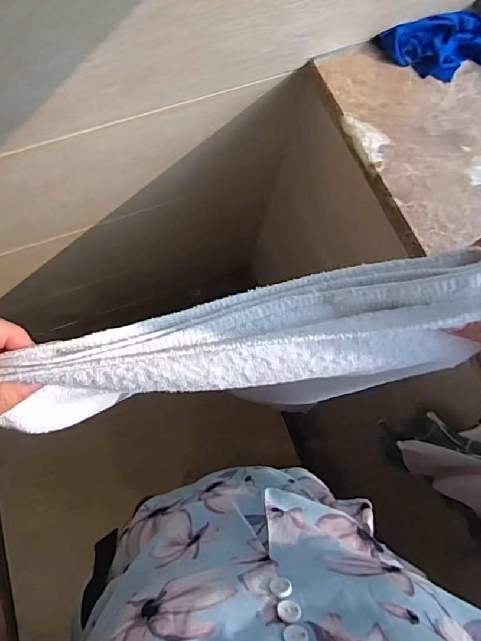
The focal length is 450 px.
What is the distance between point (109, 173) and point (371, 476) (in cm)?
102.0

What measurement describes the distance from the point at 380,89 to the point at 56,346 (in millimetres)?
744

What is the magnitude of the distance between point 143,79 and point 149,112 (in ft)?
0.304

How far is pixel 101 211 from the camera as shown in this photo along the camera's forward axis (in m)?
1.037

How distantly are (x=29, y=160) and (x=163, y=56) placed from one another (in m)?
0.317

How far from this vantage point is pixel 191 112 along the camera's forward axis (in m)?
0.794

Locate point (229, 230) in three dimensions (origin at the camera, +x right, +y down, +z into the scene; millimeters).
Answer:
(-50, -323, 1532)

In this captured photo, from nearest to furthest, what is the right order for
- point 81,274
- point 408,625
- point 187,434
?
point 408,625 < point 81,274 < point 187,434

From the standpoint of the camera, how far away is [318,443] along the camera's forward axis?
5.197ft

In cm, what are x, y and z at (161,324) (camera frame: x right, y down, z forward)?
(-5.4, 0.0, 28.5)

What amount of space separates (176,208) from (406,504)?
41.28 inches

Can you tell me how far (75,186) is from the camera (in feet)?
2.943

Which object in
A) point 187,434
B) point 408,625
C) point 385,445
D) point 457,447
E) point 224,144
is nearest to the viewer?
point 408,625

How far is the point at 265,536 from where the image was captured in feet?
1.206

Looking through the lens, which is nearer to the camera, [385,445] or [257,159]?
[385,445]

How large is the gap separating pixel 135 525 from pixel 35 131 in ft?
2.099

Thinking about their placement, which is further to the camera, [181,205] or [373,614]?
[181,205]

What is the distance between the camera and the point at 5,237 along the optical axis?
1012mm

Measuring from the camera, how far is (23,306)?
1.377m

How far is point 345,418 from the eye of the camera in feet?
4.352

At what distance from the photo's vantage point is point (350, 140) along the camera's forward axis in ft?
2.454

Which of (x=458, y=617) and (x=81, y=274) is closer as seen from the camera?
(x=458, y=617)

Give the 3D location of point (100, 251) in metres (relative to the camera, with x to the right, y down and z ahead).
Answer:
(-0.488, -0.244, 1.451)
